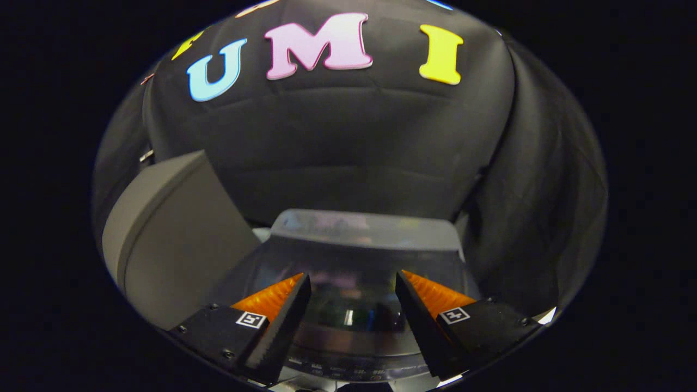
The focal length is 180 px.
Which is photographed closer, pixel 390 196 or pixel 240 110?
pixel 240 110

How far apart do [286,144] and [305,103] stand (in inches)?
6.14

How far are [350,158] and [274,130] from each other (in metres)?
0.26

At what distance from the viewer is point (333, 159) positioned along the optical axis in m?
0.53

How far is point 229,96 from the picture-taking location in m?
0.35

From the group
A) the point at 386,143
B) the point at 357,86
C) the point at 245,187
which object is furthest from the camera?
the point at 245,187

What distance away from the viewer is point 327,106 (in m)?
0.41

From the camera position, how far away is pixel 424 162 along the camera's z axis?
50.6cm

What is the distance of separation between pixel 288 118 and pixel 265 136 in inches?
4.07

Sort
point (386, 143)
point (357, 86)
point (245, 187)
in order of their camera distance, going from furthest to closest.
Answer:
point (245, 187) → point (386, 143) → point (357, 86)

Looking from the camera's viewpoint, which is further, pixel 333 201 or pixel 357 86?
pixel 333 201

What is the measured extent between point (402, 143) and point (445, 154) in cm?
14.3

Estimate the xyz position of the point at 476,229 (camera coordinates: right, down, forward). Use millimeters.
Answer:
(456, 110, 536)

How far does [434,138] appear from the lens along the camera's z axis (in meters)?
0.45

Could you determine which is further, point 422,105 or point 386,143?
point 386,143

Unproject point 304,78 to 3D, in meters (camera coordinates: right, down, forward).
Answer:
(-0.125, -0.373, 0.342)

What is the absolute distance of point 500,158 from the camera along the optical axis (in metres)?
0.42

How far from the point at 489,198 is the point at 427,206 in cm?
24.3

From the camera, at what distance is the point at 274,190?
2.000ft

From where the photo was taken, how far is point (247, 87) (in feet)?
1.12

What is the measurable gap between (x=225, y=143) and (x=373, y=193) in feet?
1.88

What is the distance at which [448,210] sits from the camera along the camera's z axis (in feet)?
2.04

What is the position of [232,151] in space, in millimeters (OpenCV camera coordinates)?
(-424, -206, 497)
